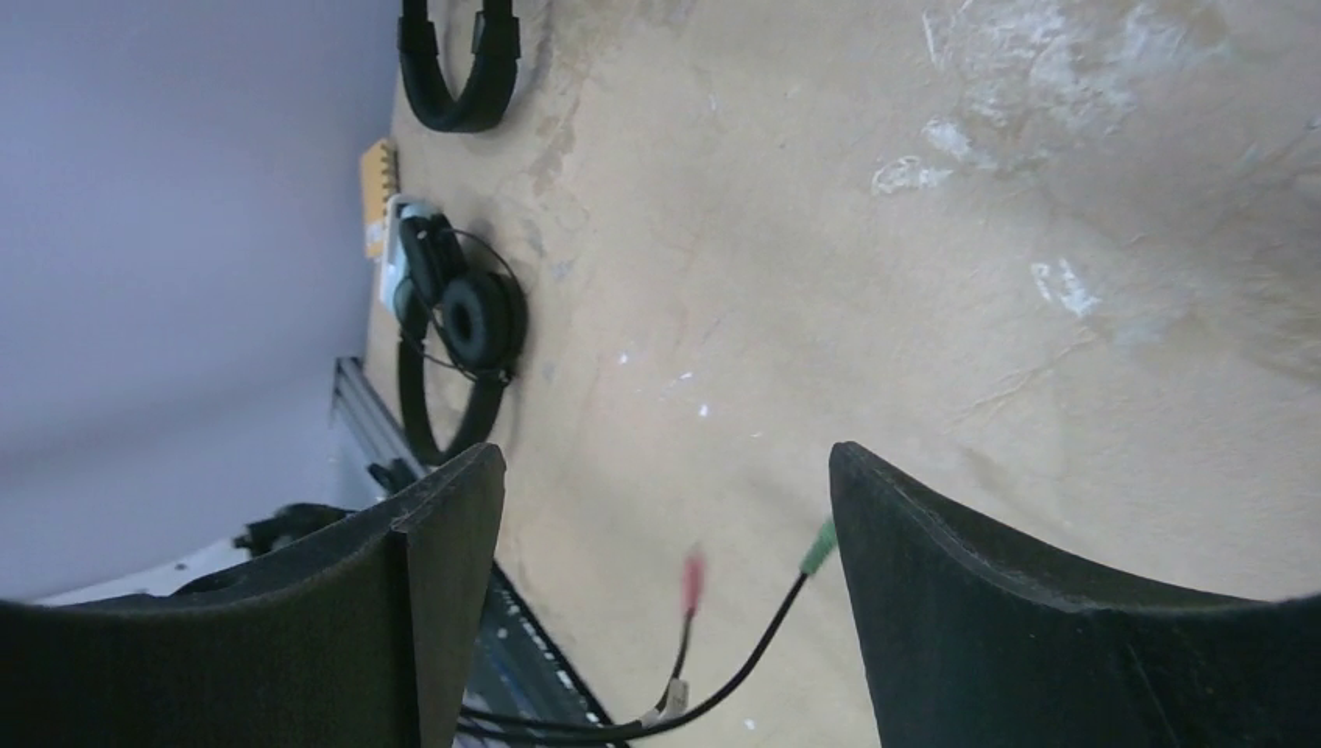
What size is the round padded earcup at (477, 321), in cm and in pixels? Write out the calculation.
Real size ~ 6.8 cm
Opposite edges: (469, 273), (485, 369)
Size in pixels = sqrt((485 - 469)**2 + (369 - 273)**2) = 97 px
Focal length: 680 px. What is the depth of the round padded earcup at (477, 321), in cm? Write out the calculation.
Distance = focal length * real size / size in pixels = 680 * 6.8 / 97 = 47.7 cm
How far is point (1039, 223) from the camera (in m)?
0.232
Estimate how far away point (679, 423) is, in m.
0.375
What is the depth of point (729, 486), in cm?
35.0
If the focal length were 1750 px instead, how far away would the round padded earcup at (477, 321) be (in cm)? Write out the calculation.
Distance = focal length * real size / size in pixels = 1750 * 6.8 / 97 = 122.7 cm
